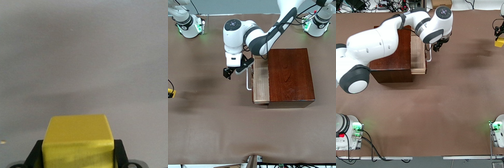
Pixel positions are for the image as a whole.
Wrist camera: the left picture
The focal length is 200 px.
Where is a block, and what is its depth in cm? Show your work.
Pixel: (77, 155)
Opposite edges: (43, 159), (113, 156)
Span in pixels = sqrt((113 - 43)^2 + (159 - 156)^2) = 70 px
Actual span ≈ 4.8 cm
Distance from the camera = focal length * actual span / span in pixels = 200 * 4.8 / 70 = 13.7 cm
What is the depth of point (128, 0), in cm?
23.4
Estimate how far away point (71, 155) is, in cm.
13.4
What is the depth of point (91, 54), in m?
0.255
